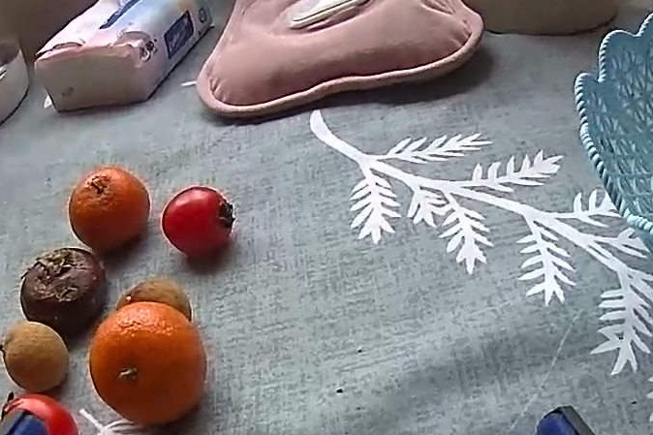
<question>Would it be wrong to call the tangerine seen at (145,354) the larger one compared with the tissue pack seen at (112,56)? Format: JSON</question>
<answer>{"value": "yes"}</answer>
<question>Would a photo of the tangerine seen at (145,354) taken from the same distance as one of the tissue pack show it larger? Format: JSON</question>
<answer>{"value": "no"}</answer>
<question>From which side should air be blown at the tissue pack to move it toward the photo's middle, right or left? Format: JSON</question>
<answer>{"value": "left"}</answer>
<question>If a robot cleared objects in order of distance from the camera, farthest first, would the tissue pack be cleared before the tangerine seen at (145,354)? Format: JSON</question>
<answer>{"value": "yes"}</answer>
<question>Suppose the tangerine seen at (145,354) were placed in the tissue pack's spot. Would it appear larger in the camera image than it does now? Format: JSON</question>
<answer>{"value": "no"}</answer>
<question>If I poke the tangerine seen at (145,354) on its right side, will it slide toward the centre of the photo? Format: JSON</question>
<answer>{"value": "no"}</answer>
